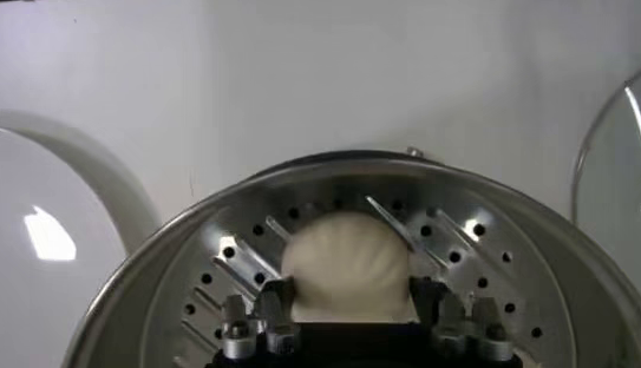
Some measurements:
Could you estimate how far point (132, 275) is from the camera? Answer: Relative to the camera, point (132, 275) sits at a depth of 17.2cm.
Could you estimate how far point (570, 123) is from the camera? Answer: The depth at point (570, 123) is 36.5cm.
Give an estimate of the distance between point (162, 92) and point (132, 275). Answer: The straight-line distance between point (162, 92) and point (132, 275) is 24.8cm.
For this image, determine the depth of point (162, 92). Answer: Measured from the camera, point (162, 92) is 37.4cm away.
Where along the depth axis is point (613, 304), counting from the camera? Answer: The distance from the camera to point (613, 304) is 17.2cm.
